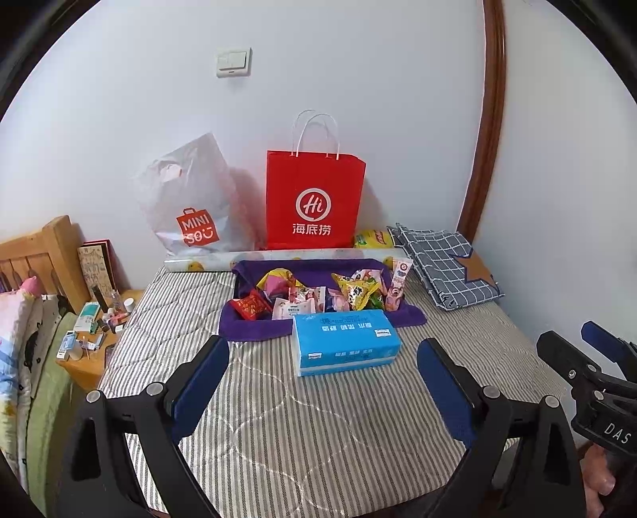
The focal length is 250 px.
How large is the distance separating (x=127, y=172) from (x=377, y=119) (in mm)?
738

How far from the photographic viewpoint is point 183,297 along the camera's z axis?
46.9 cm

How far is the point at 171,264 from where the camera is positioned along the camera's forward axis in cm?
51.7

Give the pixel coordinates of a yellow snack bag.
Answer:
(374, 238)

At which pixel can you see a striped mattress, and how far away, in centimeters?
(303, 430), 26.9 centimeters

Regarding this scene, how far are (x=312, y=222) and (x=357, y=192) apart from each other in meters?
0.13

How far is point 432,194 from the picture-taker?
0.73 m

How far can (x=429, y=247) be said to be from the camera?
0.68 m

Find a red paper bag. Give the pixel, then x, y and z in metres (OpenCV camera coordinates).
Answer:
(315, 203), at (-0.019, -0.162, 0.576)

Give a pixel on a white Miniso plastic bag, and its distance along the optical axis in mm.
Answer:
(191, 211), 490 mm

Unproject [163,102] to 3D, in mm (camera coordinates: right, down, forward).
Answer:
(-424, -448, 430)

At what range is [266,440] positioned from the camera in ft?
0.82

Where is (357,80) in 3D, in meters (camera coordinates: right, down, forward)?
(0.091, -0.506, 0.502)

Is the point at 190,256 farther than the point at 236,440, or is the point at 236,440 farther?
the point at 190,256

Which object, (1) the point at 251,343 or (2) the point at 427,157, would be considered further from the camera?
(2) the point at 427,157

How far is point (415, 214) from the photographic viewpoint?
0.77 m

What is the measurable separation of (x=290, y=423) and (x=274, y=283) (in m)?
0.25

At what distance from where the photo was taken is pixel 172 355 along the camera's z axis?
33.7 cm

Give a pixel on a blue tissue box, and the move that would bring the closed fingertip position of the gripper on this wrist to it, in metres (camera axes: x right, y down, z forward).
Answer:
(344, 343), offset (0.031, 0.068, 0.209)

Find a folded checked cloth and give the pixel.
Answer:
(446, 267)

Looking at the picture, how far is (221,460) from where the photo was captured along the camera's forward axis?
21.2 centimetres

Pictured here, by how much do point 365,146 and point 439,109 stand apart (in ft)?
0.93

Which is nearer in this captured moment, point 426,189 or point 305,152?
point 305,152
